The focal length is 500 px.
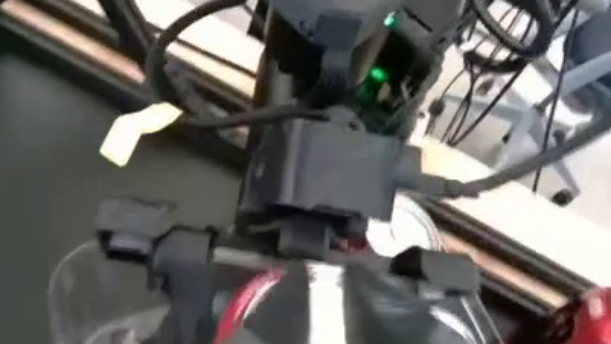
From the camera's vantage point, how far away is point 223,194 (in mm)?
443

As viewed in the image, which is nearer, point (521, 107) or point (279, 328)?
point (279, 328)

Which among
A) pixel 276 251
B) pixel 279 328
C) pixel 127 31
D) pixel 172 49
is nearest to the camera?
pixel 279 328

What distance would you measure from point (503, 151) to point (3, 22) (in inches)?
74.12

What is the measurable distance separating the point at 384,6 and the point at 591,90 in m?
1.714

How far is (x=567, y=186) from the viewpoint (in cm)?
204.9

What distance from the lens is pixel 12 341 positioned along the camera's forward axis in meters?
0.311

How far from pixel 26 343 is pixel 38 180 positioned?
0.134 m

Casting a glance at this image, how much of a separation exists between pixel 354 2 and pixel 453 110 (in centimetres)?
203.2

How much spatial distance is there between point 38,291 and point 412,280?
0.261m

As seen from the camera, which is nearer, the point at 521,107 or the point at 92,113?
the point at 92,113

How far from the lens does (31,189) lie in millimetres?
379

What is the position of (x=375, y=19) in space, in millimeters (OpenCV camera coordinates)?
(28, -61, 203)

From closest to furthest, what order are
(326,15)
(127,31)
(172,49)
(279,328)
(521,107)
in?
(279,328) → (326,15) → (127,31) → (172,49) → (521,107)

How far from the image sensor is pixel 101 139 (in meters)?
0.431

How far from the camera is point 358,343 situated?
0.089 m

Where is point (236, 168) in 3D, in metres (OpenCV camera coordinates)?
(-0.065, -0.003, 0.463)

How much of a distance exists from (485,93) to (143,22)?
1.877 meters

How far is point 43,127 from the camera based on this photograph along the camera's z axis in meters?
0.416

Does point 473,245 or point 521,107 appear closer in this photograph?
point 473,245

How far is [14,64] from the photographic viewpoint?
1.456 feet

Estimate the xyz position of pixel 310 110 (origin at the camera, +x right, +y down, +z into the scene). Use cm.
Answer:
(0.2, -3.0, 24.6)

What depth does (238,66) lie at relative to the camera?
0.528 meters
